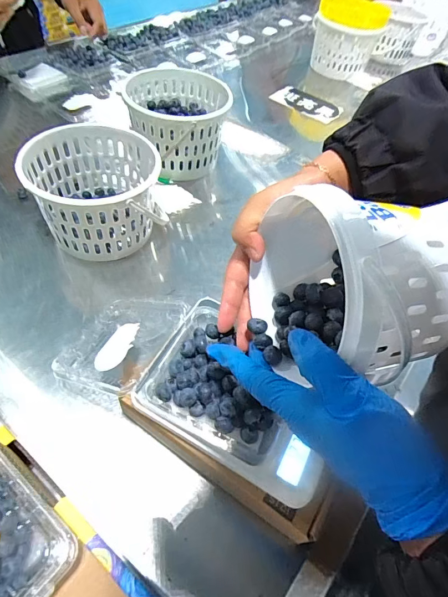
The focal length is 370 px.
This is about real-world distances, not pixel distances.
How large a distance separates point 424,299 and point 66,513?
0.946ft

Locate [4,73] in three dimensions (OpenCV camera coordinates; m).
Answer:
(-0.512, -0.524, 0.854)

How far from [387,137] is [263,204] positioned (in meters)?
0.12

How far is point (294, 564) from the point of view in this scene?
0.33 meters

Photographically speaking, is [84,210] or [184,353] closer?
[184,353]

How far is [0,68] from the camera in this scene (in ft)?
2.78

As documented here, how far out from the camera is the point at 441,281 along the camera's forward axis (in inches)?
8.60

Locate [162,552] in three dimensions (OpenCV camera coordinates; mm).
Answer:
(-56, 229, 330)

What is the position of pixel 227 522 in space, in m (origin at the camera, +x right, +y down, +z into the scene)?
(0.003, 0.212, 0.346)

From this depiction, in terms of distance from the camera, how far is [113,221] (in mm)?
462

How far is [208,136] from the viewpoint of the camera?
0.60 meters

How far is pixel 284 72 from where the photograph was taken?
105.1cm

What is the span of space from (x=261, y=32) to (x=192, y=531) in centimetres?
139.9

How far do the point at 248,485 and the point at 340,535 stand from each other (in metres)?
0.10

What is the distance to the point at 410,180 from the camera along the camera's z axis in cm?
29.7

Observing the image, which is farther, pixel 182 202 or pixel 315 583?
pixel 182 202

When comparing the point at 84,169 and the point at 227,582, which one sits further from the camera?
the point at 84,169

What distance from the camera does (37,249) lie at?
20.75 inches

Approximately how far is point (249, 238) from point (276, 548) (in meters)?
0.28

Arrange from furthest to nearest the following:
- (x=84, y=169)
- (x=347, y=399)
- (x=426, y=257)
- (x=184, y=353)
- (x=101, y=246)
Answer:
(x=84, y=169) > (x=101, y=246) > (x=184, y=353) > (x=426, y=257) > (x=347, y=399)

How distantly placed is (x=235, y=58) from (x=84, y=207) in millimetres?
869

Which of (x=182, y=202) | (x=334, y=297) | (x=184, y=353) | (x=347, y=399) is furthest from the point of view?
(x=182, y=202)

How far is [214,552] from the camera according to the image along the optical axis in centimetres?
33.4
